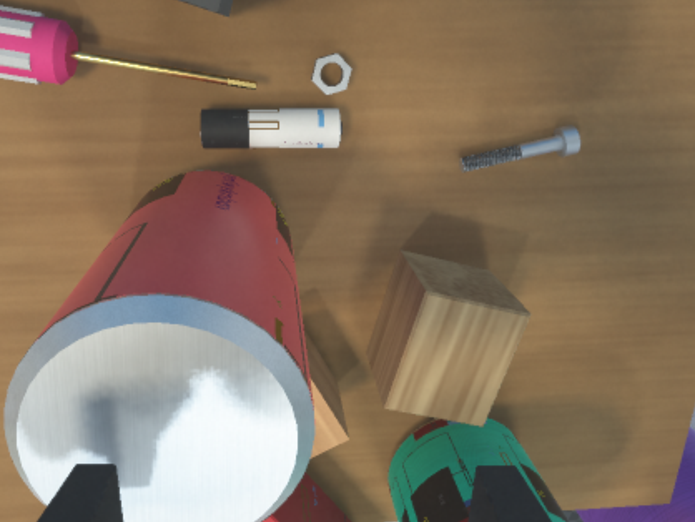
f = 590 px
distance camera to the nut at (343, 78) = 21.1 cm
point (4, 60) distance to camera = 18.0 cm
the can at (177, 368) distance from viewpoint = 11.5 cm
depth to point (157, 87) = 20.9 cm
measured depth of the block at (444, 339) = 21.3 cm
distance between the block at (444, 339) and the bolt at (526, 150) = 7.9 cm
the bolt at (526, 150) range from camera = 22.8 cm
measured depth of the battery at (270, 127) = 20.6 cm
